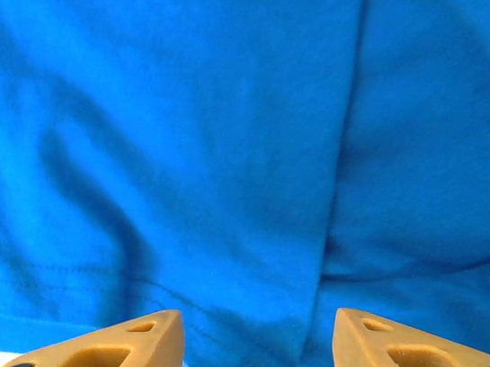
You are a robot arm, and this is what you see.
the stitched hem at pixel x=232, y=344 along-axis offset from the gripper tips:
2.4 cm
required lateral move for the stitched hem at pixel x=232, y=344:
Left
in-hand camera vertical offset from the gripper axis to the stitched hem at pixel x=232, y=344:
Down 3.5 cm
